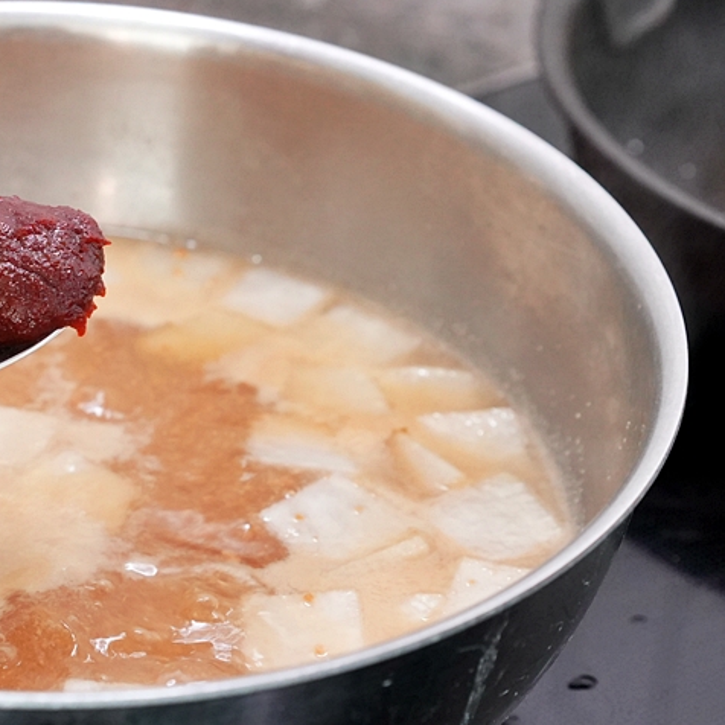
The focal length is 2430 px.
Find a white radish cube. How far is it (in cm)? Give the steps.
Position in the image: (335, 520)
Edge pixels: (261, 517), (410, 523)
Apparent size = sqrt((410 - 261)^2 + (523 - 517)^2) = 149 px
Physical size: about 3.0 cm
Distance from the camera = focal length * physical size / apparent size = 2430 * 3.0 / 149 = 48.9 cm
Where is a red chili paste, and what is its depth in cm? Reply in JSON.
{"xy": [0, 271], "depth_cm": 45.7}
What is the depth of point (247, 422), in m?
0.510
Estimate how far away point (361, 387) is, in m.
0.526
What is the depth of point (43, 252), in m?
0.461
